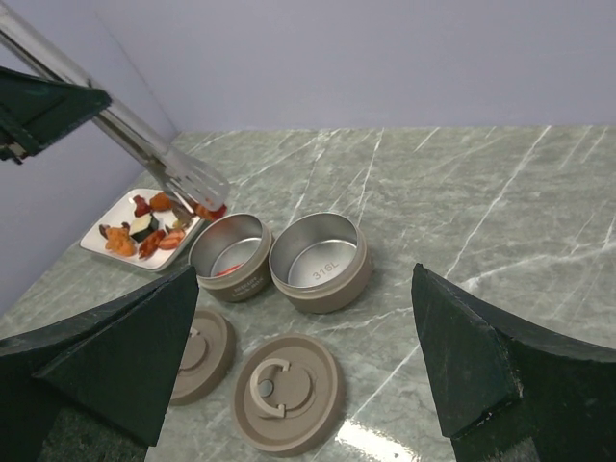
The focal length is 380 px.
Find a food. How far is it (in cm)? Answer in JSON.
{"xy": [144, 225], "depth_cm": 63.3}
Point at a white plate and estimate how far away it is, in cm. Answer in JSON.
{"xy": [120, 212], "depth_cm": 72.0}
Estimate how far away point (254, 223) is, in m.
0.518
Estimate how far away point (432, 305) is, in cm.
12.1
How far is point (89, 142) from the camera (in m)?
0.785
